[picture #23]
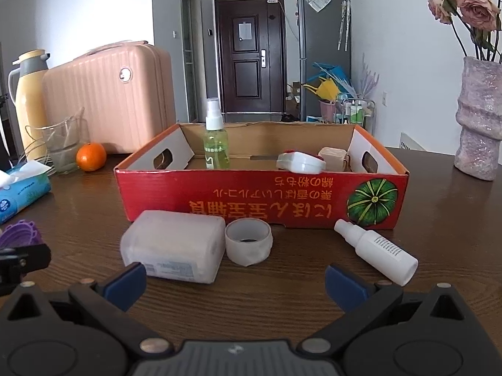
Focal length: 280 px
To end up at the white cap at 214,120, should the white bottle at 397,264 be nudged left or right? Left.
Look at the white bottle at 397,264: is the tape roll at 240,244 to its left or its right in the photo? Left.
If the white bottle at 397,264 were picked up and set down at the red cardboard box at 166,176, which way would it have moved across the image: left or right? Left.
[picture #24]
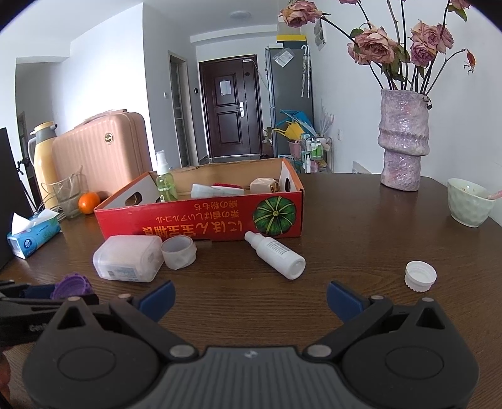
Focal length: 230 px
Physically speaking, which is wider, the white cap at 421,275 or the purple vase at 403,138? The purple vase.
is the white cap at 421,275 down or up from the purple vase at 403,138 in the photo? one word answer Down.
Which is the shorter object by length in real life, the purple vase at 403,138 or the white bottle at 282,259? The white bottle.
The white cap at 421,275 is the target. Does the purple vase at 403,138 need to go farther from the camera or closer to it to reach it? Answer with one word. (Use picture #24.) Closer.
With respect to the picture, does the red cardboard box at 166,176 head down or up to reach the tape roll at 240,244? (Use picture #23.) Down.
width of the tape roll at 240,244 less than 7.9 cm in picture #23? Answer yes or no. Yes.
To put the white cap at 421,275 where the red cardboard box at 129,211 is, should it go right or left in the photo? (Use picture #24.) Left.
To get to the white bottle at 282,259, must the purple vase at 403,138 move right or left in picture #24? Left.
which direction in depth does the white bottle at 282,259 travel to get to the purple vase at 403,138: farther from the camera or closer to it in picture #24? Farther.
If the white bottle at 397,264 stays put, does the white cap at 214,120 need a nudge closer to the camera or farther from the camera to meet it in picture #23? Closer.
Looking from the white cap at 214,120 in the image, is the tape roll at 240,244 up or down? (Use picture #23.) Down.
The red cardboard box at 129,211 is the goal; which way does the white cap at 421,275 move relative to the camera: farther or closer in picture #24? Farther.
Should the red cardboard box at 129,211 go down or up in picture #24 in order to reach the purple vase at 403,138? Up.
